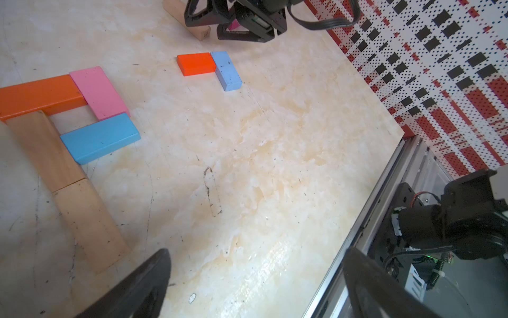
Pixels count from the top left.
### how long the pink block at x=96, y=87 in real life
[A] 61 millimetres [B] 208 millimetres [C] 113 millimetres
[A]

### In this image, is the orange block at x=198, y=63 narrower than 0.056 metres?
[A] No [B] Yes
[B]

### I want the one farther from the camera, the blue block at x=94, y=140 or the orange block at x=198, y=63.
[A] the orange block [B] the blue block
[A]

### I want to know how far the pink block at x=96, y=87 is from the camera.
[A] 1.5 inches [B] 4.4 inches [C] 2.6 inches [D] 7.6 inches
[D]

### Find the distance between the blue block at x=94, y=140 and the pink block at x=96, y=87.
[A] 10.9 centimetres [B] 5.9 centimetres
[B]

